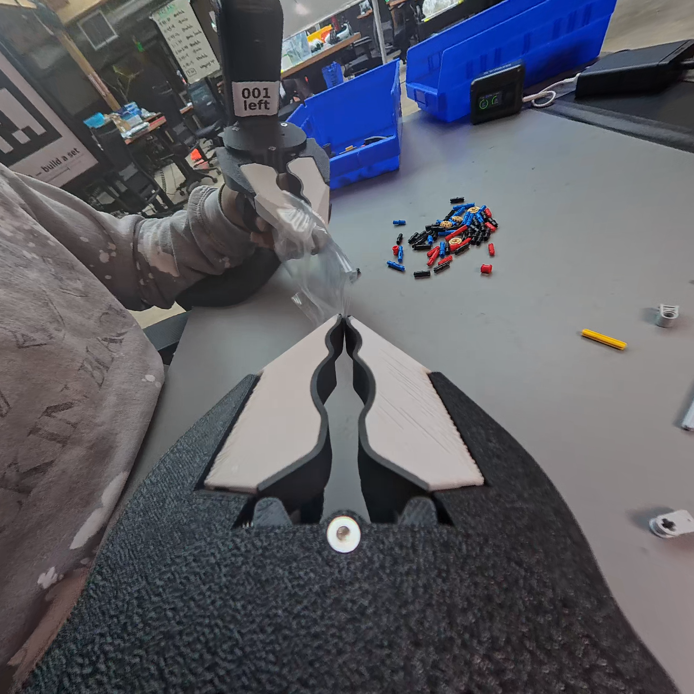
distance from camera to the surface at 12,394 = 8.6 in
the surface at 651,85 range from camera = 14.4 in
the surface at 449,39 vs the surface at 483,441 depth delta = 20.7 in
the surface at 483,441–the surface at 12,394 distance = 12.6 in
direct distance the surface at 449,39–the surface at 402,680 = 35.5 in
